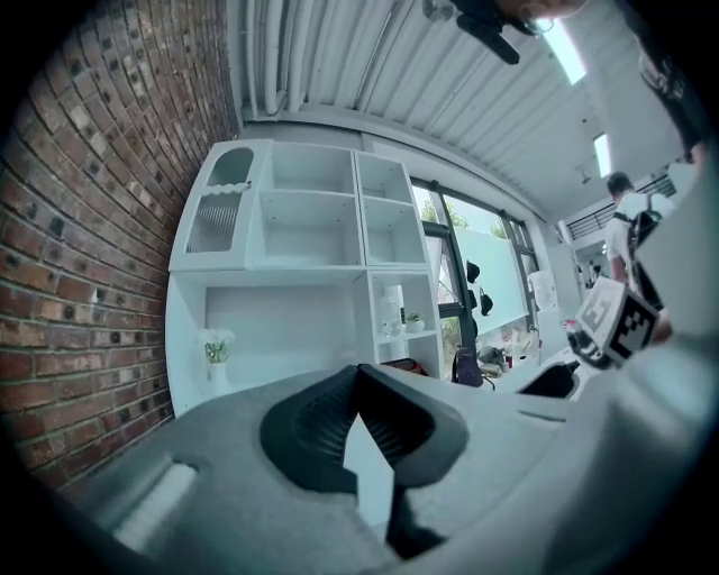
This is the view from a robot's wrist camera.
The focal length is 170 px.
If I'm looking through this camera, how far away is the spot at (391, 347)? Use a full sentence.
Seen from the camera, the spot at (391, 347) lies at a depth of 0.89 m.
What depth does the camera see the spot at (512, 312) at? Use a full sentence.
Along the camera's viewing axis, the spot at (512, 312) is 1.87 m out.
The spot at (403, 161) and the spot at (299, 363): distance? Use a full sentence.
A string stretched from the spot at (403, 161) to the spot at (299, 363) would measure 1.93 m.
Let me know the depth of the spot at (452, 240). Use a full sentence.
The image puts the spot at (452, 240) at a depth of 1.59 m.
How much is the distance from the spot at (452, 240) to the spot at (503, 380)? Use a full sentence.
As the crow flies, the spot at (452, 240) to the spot at (503, 380) is 1.43 m.
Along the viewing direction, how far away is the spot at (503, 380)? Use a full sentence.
In this image, the depth of the spot at (503, 380) is roughly 1.12 m.
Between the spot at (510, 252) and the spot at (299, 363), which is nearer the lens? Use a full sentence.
Comparing the spot at (299, 363) with the spot at (510, 252), the nearer to the camera is the spot at (299, 363).
